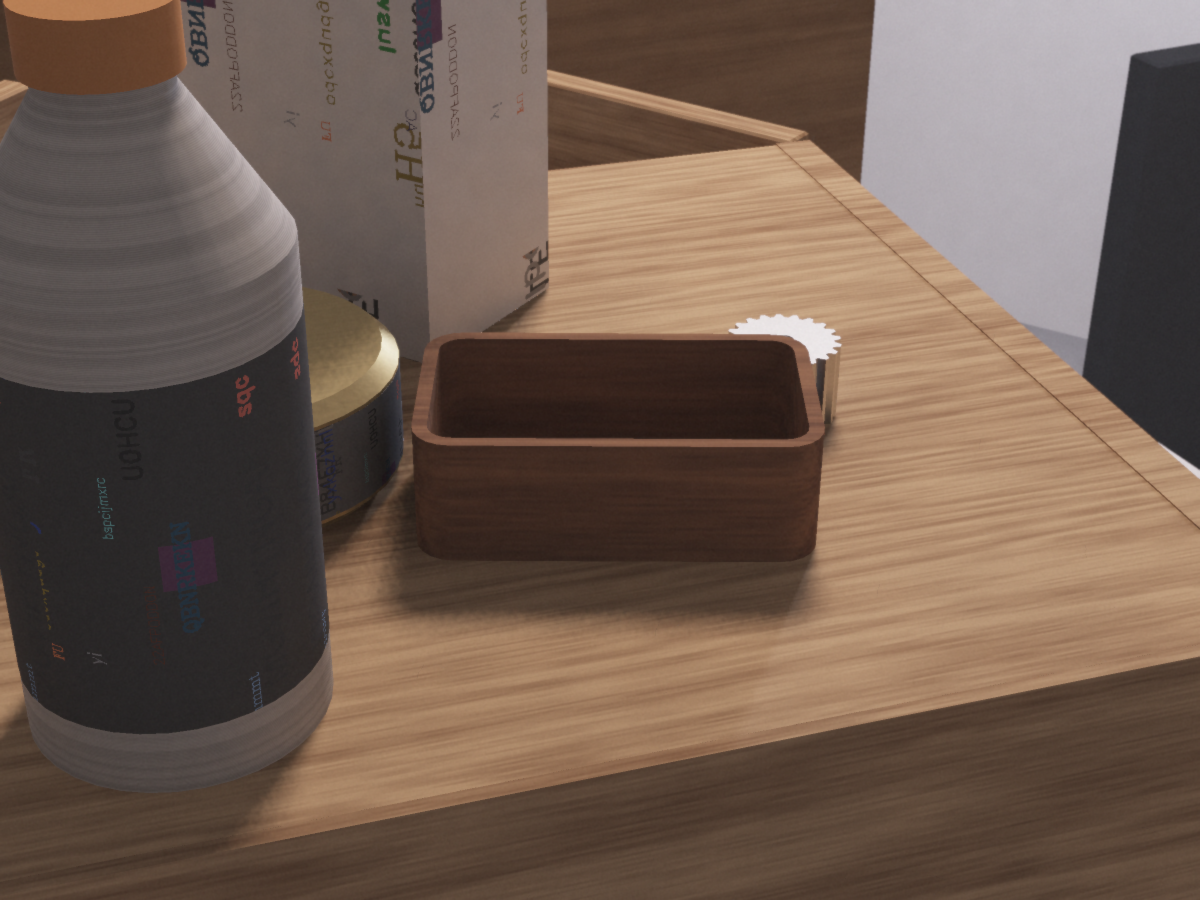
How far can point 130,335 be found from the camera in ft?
1.073

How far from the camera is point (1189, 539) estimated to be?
462 millimetres

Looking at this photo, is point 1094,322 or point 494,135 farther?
point 1094,322

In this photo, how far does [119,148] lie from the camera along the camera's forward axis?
0.326 metres

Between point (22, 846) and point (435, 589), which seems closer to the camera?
point (22, 846)

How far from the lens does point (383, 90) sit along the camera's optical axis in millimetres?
504

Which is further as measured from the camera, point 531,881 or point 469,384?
point 469,384

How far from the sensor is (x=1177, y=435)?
293.2 cm

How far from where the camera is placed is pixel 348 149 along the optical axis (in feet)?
1.704

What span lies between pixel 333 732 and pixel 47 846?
62 millimetres

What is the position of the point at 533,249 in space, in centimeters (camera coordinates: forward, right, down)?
(57.0, -2.0, -6.1)

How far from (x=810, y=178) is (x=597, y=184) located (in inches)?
2.99

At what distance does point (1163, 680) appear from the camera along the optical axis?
42.0 cm

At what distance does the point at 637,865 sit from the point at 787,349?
147 millimetres

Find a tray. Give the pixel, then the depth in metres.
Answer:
(617, 476), 0.440 metres

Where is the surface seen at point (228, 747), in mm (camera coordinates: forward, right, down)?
(376, -74, 60)

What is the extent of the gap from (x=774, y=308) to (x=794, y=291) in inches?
0.56

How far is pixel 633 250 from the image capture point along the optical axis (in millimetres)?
611
